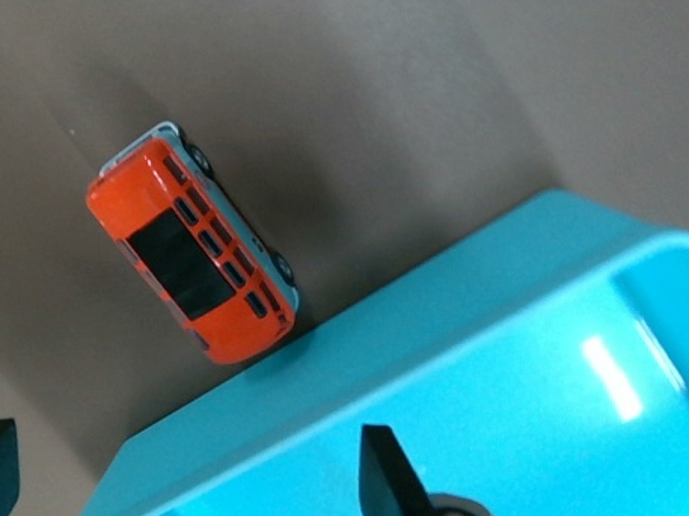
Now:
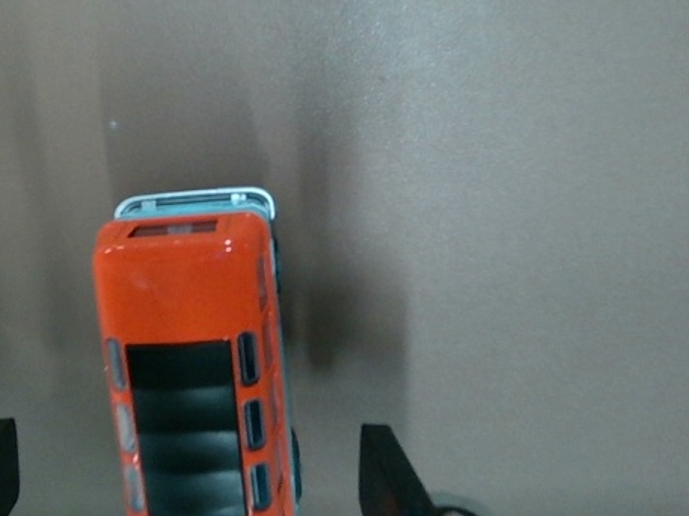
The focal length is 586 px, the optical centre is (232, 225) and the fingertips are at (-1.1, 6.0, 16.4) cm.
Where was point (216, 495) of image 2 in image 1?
[211, 288]
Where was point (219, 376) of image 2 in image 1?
[176, 227]
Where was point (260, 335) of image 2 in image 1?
[187, 196]
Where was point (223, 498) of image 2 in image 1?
[216, 288]
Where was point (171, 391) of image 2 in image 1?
[158, 247]
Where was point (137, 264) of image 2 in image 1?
[107, 194]
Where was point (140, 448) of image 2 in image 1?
[161, 284]
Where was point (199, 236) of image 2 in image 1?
[128, 164]
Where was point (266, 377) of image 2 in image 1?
[205, 217]
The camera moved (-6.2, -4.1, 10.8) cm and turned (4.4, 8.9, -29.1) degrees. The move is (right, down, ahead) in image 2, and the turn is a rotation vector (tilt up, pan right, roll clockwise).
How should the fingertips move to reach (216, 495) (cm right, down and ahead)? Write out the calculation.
Match in image 1: (211, 288)
Lens distortion: small
Without the rotation = (211, 288) rotated by (-4.4, -8.9, 29.1) degrees = (81, 292)
Disparity in y = 292 − 495 = -203 px
Pixels from centre = 292 − 225 = 67 px
Depth = (focal length × move down − pixels from centre × move ahead) ÷ disparity = (586 × (-4.1) − 67 × 10.8) ÷ (-203) = (-2402.6 − 723.6) ÷ (-203) = -3126.2 ÷ (-203) = 15.4 cm
Right of the camera = (x − centre x) × depth ÷ focal length = (216 − 232) × 15.4 ÷ 586 = -0.4 cm
Down from the camera = (y − centre y) × depth ÷ focal length = (495 − 225) × 15.4 ÷ 586 = 7.1 cm
From the fingertips = (right, down, depth) − fingertips = (-0.4, 7.1, 15.4) − (-1.1, 6.0, 16.4) = (0.7, 1.1, -1.0) cm
Between the fingers? maybe
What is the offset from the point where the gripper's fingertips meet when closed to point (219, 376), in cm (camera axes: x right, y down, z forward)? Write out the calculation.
Match in image 1: (176, 227)
Lens distortion: small
Without the rotation = (176, 227) rotated by (-4.4, -8.9, 29.1) degrees = (81, 219)
Disparity in y = 219 − 376 = -157 px
Pixels from centre = 219 − 225 = -6 px
Depth = (focal length × move down − pixels from centre × move ahead) ÷ disparity = (586 × (-4.1) − (-6) × 10.8) ÷ (-157) = (-2402.6 − (-64.8)) ÷ (-157) = -2337.8 ÷ (-157) = 14.9 cm
Right of the camera = (x − centre x) × depth ÷ focal length = (219 − 232) × 14.9 ÷ 586 = -0.3 cm
Down from the camera = (y − centre y) × depth ÷ focal length = (376 − 225) × 14.9 ÷ 586 = 3.8 cm
From the fingertips = (right, down, depth) − fingertips = (-0.3, 3.8, 14.9) − (-1.1, 6.0, 16.4) = (0.8, -2.2, -1.5) cm
Between the fingers? no
